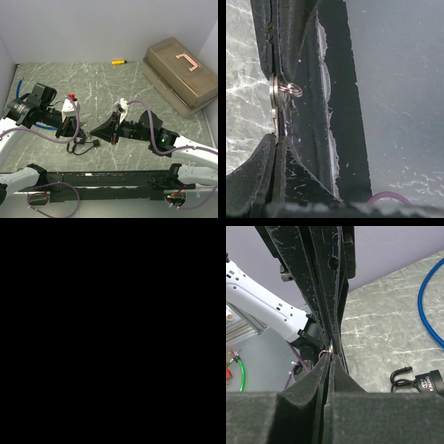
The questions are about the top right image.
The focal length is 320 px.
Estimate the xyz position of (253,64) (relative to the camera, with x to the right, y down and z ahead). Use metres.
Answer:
(-0.117, -0.064, 0.441)

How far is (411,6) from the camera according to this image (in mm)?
570

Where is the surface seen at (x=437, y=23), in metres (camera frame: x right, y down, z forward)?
(0.177, -0.151, 0.581)

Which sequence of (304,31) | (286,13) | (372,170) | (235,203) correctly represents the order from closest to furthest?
(235,203), (286,13), (304,31), (372,170)

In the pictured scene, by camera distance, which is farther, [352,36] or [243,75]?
[352,36]

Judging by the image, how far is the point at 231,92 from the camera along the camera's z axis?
1.376 feet

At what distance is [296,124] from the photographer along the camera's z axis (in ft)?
1.45

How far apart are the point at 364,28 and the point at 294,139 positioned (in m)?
0.22

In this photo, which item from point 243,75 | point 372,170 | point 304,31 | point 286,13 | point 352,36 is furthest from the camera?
point 352,36

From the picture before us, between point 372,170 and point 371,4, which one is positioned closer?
point 372,170

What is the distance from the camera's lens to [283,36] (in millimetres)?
119

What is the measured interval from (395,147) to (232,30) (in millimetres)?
294

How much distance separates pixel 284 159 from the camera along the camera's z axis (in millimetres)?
109

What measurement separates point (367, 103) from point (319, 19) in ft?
0.49

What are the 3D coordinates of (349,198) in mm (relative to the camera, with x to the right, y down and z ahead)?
(19, 121, 437)

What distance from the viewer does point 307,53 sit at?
476 millimetres

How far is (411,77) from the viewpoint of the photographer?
53.0cm

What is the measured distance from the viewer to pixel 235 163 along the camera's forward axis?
399 mm

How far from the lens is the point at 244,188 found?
0.08m

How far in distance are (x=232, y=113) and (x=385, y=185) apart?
236 millimetres

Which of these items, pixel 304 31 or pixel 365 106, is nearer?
pixel 304 31

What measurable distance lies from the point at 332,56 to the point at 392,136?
0.15 metres

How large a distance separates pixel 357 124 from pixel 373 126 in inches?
1.04
